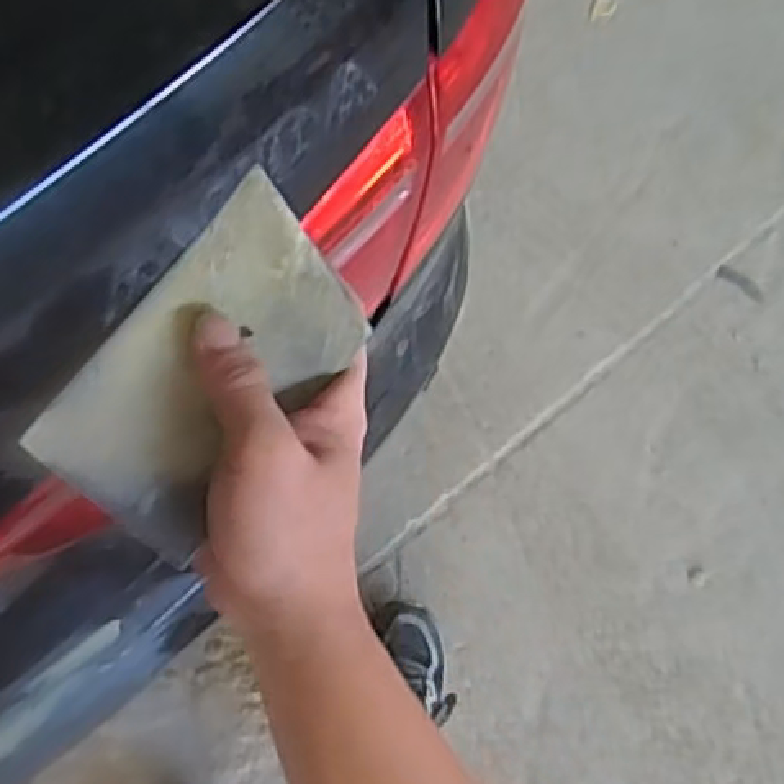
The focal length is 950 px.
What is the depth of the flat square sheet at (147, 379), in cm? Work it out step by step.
Endpoints: (320, 251), (98, 507)
Real size ≈ 12.4 cm
Apparent size = √((320 − 98)² + (507 − 251)²) = 339 px
Depth = focal length × real size ÷ apparent size = 950 × 12.4 ÷ 339 = 34.7 cm
